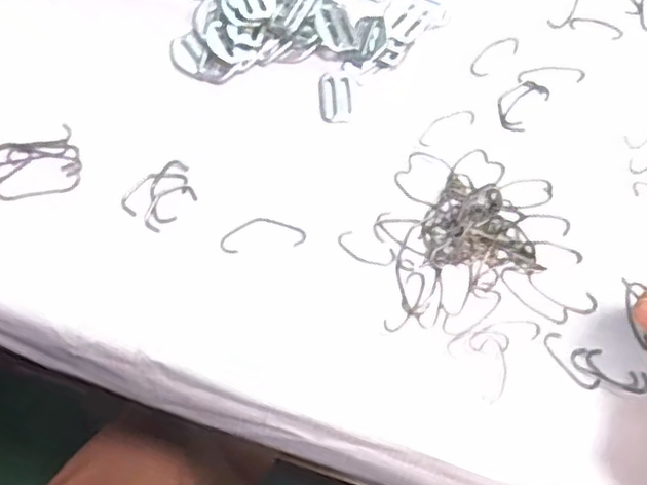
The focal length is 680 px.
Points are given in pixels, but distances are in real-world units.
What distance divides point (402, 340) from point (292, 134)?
0.13 metres

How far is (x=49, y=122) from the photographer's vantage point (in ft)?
1.26

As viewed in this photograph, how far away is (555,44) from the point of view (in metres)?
0.41

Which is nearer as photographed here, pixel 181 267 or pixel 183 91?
pixel 181 267

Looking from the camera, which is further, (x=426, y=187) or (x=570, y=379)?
(x=426, y=187)

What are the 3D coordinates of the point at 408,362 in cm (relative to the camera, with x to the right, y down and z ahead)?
(4.3, 6.0, 34.2)

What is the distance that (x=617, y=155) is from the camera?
387 millimetres

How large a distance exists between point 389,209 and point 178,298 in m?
0.12

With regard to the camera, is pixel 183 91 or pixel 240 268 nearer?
pixel 240 268

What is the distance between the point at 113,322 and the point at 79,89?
0.460 feet

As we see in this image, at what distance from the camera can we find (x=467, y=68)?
1.332ft

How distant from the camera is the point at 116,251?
0.36 meters

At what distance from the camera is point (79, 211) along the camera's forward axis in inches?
14.46

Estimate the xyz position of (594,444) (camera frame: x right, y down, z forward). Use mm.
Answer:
(131, 97, 327)

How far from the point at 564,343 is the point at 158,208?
225 mm

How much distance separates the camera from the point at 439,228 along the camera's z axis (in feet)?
1.20

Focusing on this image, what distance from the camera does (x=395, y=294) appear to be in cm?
35.3

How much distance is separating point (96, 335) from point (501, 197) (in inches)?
8.94

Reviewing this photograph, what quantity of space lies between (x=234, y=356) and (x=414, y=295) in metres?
0.10

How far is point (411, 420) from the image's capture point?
1.088ft

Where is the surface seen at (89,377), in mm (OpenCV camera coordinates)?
(-127, 74, 370)
